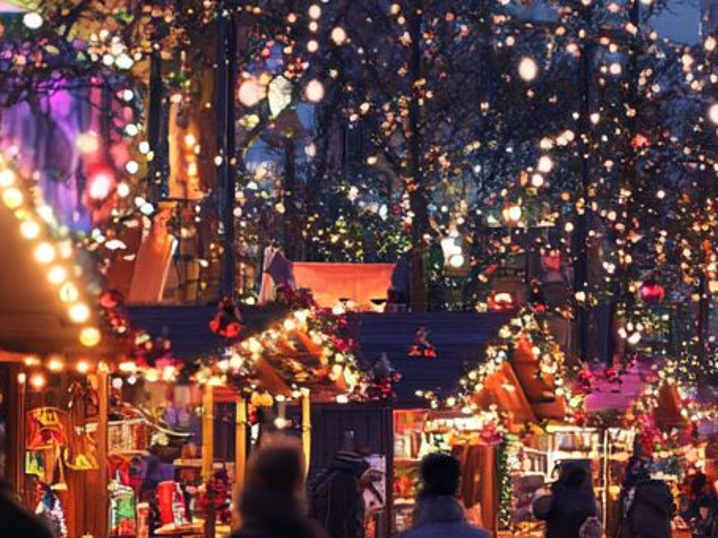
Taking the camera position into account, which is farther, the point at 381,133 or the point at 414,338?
the point at 381,133

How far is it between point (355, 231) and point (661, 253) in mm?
6366

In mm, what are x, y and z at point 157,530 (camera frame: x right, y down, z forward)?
(-1665, 2184, 17131)

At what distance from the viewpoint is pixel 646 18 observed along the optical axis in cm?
3057

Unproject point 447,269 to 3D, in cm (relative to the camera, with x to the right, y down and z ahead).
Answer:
(162, 0, 3732)

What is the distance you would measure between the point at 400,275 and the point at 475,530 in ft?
100

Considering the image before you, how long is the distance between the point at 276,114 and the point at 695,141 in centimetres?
1151

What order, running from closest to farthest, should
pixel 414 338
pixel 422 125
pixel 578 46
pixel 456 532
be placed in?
pixel 456 532 < pixel 414 338 < pixel 578 46 < pixel 422 125

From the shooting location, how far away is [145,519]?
56.4 feet

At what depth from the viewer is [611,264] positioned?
123 ft

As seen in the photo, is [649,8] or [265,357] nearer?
[265,357]

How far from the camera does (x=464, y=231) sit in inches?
1583

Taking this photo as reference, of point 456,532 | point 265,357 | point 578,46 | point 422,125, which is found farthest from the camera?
point 422,125

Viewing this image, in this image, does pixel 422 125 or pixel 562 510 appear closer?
pixel 562 510

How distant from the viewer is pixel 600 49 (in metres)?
37.1

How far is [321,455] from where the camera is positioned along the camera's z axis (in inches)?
787

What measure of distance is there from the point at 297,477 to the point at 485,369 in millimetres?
13073

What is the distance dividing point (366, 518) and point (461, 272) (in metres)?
20.4

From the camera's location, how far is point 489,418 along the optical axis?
71.5 ft

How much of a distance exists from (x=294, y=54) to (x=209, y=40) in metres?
4.39

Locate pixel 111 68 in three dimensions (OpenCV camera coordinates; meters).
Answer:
(-2.31, -1.89, 19.69)

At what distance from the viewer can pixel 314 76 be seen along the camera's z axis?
32.6m

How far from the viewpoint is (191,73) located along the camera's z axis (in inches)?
987
